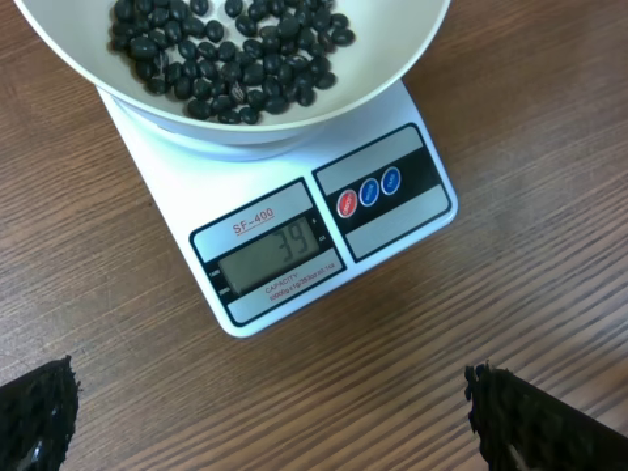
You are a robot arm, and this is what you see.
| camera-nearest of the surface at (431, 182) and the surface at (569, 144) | The surface at (431, 182). |
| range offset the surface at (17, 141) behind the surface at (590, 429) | 14.6 cm. |
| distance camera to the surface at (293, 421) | 23.7 cm. |
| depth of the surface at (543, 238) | 28.2 cm. |
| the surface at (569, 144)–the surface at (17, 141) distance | 33.8 cm. |
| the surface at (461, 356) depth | 26.3 cm. |
